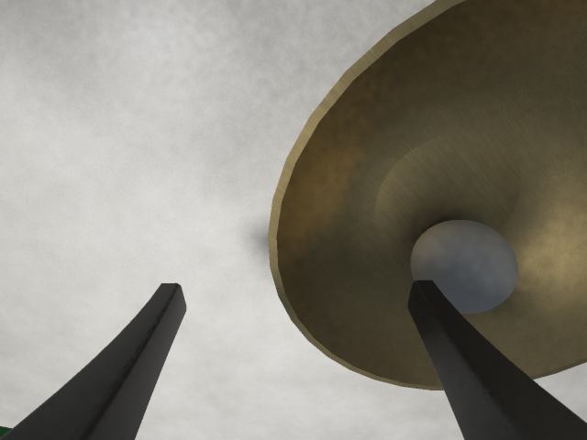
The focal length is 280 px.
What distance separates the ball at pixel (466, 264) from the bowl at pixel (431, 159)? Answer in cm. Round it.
5
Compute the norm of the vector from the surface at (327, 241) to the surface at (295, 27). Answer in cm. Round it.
9
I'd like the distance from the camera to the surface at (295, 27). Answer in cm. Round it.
10
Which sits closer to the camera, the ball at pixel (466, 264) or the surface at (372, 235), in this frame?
ball at pixel (466, 264)
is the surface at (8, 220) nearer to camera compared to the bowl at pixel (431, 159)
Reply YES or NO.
NO.
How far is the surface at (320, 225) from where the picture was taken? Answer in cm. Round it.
12
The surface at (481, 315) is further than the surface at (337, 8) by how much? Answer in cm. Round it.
4
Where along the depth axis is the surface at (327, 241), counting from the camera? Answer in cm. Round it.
13
